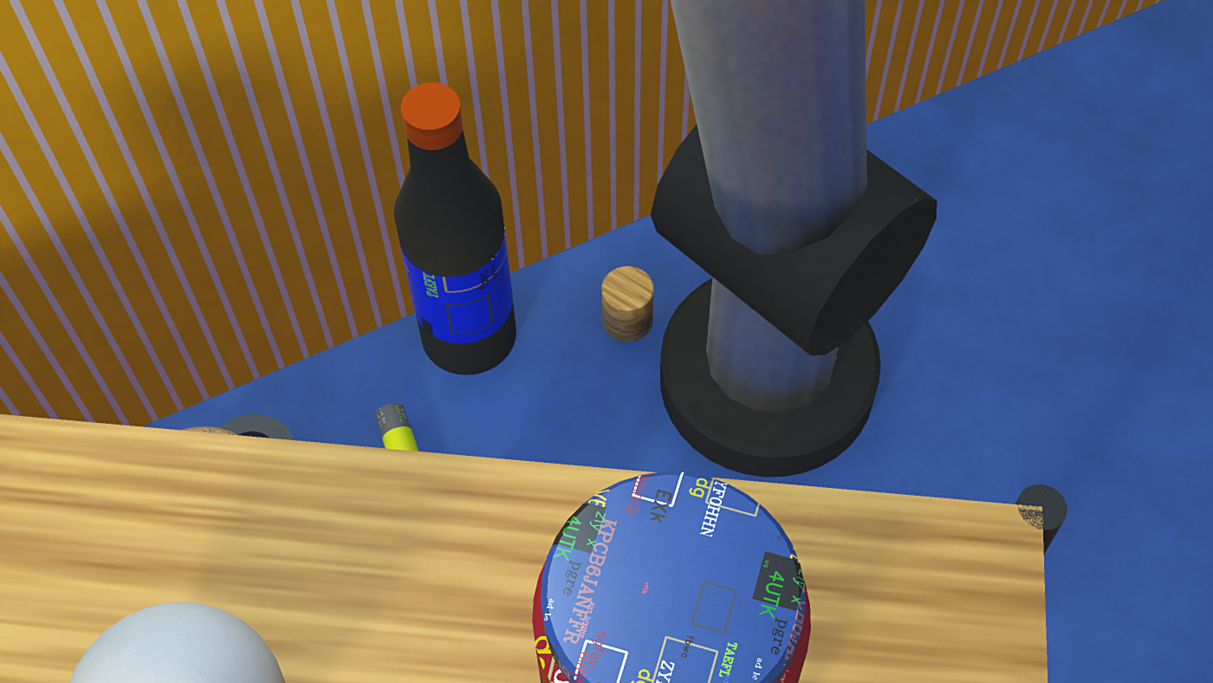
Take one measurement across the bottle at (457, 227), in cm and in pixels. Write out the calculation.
Actual size ≈ 5.8 cm
Edges: (398, 239), (503, 218)
Size in pixels = √((503 − 398)² + (239 − 218)²) = 107 px
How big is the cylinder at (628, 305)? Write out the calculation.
Actual size ≈ 4.7 cm
Edges: (628, 266), (628, 341)
Size in pixels = 341 − 266 = 75 px
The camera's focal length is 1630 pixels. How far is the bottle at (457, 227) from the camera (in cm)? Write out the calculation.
Distance from the camera = focal length × actual size / size in pixels = 1630 × 5.8 / 107 = 88.4 cm
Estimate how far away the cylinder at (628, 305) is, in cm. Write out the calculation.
Distance from the camera = focal length × actual size / size in pixels = 1630 × 4.7 / 75 = 102.1 cm
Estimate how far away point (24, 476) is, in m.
0.631
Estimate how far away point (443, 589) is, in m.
0.607
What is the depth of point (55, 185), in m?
1.314
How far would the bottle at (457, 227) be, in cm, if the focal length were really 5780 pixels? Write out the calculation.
Distance from the camera = focal length × actual size / size in pixels = 5780 × 5.8 / 107 = 313.3 cm
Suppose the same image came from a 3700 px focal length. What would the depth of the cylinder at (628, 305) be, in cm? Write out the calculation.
Distance from the camera = focal length × actual size / size in pixels = 3700 × 4.7 / 75 = 231.9 cm
